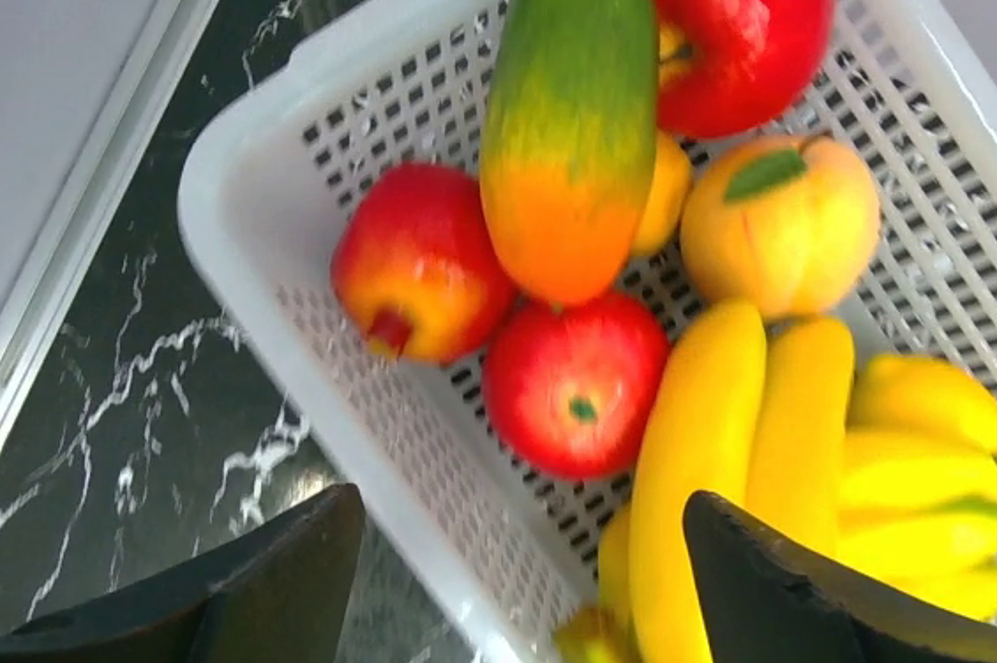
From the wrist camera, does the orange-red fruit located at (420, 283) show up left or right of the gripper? Left.
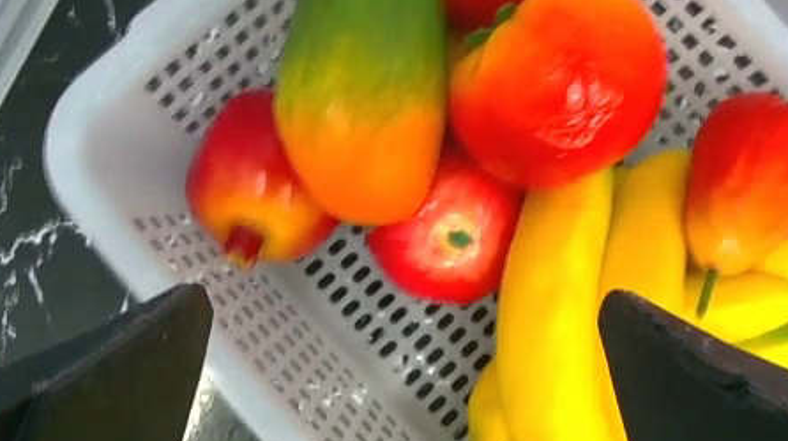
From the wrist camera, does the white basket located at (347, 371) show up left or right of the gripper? Left.
